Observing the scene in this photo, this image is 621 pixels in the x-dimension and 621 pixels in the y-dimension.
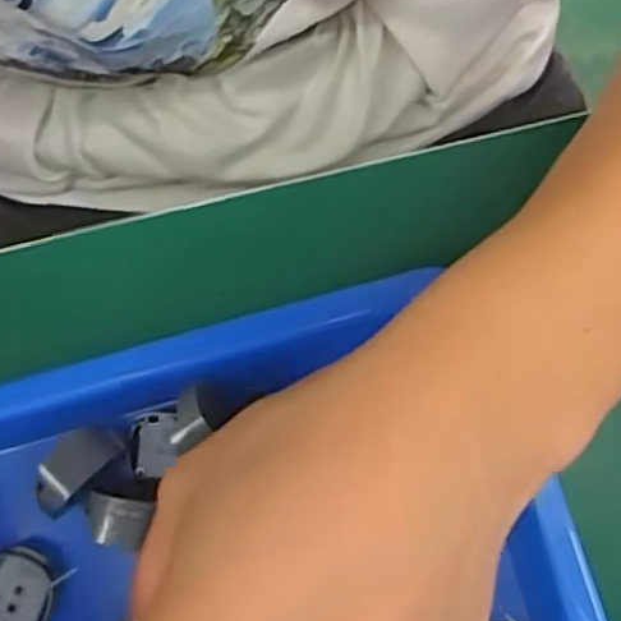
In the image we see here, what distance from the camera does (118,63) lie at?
300 millimetres

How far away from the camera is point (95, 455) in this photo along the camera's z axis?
25.3cm

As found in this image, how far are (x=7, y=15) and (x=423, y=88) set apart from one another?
20.3cm

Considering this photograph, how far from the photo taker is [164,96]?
38.4 cm

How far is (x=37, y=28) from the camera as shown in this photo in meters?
0.29

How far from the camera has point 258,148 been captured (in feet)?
1.32

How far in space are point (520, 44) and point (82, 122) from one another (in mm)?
234

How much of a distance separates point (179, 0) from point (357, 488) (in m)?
0.20

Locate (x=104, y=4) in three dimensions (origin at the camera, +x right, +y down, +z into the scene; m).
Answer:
(-0.071, -0.106, 0.271)

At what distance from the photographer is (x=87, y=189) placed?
17.24 inches

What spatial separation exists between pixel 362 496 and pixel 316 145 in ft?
0.84

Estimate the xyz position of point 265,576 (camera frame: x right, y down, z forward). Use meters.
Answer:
(-0.009, 0.052, 0.174)

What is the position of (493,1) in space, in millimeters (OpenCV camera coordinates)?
(90, -152, 382)

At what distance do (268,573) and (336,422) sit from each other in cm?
3.3

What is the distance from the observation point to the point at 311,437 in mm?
185

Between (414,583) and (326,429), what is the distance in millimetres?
36

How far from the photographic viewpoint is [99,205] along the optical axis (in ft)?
1.49

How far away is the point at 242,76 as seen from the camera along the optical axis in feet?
1.23
